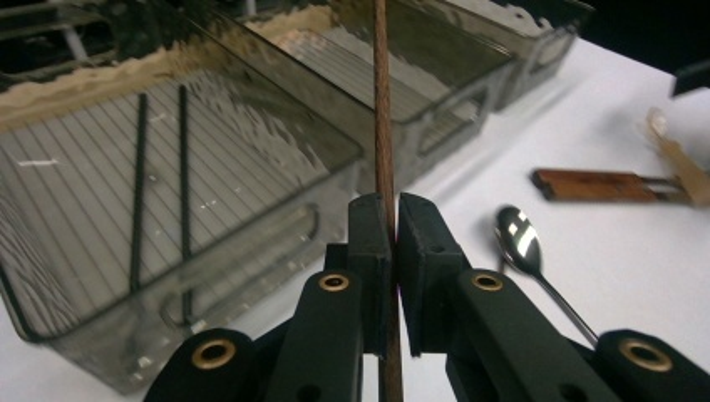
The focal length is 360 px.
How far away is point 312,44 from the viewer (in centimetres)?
42.0

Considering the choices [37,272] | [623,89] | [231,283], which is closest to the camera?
[231,283]

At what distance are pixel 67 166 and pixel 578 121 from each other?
0.458 m

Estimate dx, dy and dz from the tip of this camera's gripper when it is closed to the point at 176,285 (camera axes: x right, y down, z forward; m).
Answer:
(-0.080, 0.026, 0.029)

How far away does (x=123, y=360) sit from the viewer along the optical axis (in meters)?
0.149

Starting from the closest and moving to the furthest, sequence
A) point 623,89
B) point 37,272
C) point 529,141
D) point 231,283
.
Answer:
point 231,283 → point 37,272 → point 529,141 → point 623,89

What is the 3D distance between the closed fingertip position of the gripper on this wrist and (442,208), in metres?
0.172

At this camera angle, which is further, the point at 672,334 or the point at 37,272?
the point at 672,334

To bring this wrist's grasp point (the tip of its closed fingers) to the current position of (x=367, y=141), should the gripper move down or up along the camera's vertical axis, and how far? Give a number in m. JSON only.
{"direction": "up", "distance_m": 0.046}

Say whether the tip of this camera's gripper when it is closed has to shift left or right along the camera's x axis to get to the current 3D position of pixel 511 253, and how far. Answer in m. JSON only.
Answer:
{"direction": "right", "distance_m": 0.095}

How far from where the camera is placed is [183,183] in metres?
0.260

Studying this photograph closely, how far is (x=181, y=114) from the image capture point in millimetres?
308

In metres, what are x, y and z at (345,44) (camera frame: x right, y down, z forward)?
(-0.011, -0.181, 0.420)

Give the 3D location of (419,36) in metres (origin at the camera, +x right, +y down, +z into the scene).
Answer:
(0.061, -0.157, 0.346)

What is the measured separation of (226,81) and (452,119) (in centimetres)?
17.5

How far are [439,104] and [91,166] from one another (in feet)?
0.820

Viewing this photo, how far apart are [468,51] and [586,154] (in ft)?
0.497

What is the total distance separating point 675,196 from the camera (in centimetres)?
30.9

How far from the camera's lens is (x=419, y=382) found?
0.631 ft

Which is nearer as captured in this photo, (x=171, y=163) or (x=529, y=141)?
(x=171, y=163)

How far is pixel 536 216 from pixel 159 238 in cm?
27.0

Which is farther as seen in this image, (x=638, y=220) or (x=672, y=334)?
(x=638, y=220)

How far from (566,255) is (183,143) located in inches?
11.87

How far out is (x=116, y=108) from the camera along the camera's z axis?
30.5 centimetres

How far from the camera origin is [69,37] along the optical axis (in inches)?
11.02

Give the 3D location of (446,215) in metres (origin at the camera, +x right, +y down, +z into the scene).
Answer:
(0.068, 0.011, 0.271)

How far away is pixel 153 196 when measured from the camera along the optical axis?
25.0cm
